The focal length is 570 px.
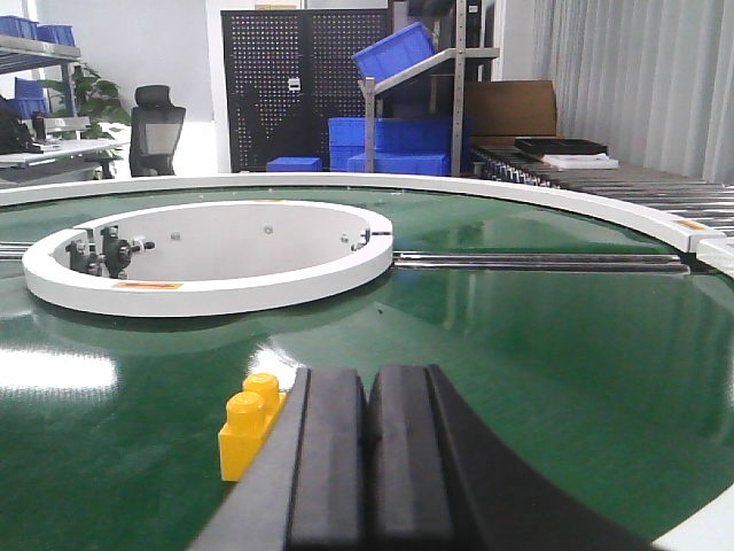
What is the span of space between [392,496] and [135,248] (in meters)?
1.083

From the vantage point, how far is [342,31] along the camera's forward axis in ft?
13.906

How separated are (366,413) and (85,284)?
0.681 meters

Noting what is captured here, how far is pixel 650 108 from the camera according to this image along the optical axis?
2.598 metres

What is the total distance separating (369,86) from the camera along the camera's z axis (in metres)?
2.401

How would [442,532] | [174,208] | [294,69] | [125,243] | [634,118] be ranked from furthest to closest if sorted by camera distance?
[294,69] > [634,118] > [174,208] > [125,243] > [442,532]

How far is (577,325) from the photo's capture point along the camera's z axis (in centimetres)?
65.8

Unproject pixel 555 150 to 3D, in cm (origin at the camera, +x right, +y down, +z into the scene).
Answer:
(89.7, -51.2, 272.6)

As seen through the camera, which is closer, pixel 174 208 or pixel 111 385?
pixel 111 385

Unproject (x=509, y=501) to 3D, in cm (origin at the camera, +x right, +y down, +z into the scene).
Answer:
(1.9, 3.3, 7.8)

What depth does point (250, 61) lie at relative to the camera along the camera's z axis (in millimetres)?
4327

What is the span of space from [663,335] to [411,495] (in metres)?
0.632

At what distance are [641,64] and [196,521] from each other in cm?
292.5

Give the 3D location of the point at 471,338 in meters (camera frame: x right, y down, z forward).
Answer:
(0.115, 0.088, 0.625)

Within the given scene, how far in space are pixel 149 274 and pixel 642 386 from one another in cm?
88.6

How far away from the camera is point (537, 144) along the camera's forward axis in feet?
9.623

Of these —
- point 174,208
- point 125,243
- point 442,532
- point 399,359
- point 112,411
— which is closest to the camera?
point 442,532

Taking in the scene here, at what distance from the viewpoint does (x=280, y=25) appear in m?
4.247

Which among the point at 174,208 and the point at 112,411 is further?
the point at 174,208

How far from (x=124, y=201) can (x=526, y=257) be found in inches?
41.44

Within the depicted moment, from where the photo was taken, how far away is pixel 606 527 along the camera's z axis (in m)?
0.074

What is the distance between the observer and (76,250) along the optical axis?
2.988 ft

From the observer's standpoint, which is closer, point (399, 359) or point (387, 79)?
point (399, 359)
